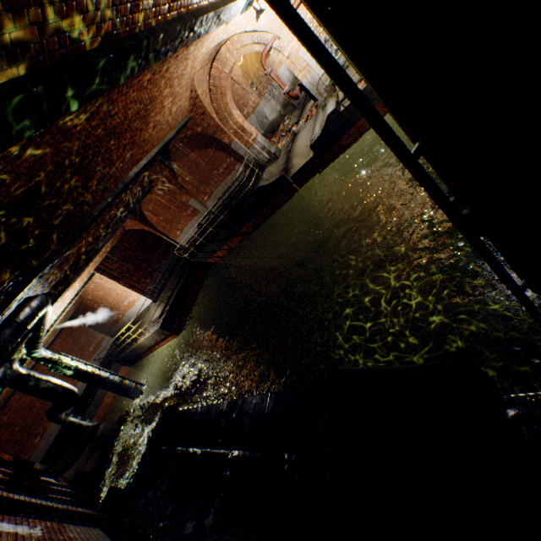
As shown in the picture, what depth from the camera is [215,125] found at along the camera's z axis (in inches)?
508

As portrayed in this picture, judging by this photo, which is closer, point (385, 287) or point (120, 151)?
point (120, 151)

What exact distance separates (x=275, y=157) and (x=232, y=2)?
7358 mm

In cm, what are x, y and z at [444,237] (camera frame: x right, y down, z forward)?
(627, -117, 977)

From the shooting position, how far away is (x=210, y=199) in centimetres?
1677

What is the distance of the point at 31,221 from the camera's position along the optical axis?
205 inches

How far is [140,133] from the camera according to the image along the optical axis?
807 centimetres

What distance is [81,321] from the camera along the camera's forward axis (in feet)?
73.9

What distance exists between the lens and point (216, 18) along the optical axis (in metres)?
6.17

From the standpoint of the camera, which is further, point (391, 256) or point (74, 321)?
point (74, 321)

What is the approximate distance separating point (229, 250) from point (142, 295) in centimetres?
634

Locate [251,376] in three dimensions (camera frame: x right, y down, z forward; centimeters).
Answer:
(-102, 570, 1452)

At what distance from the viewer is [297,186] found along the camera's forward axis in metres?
12.6

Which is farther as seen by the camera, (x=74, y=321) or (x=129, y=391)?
(x=74, y=321)

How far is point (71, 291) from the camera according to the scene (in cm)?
1431

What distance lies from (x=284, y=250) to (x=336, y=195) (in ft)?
14.8

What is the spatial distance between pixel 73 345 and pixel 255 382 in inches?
680

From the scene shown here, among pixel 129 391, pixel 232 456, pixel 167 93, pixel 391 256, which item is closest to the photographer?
pixel 232 456

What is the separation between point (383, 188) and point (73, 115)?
36.3 ft

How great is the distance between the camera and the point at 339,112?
9.76 m

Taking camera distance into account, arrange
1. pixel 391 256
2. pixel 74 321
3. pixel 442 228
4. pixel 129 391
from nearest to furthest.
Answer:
pixel 442 228, pixel 391 256, pixel 129 391, pixel 74 321

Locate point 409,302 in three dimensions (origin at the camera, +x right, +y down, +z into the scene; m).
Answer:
(4.96, 1.13, 9.66)

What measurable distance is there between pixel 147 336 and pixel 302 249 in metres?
10.5
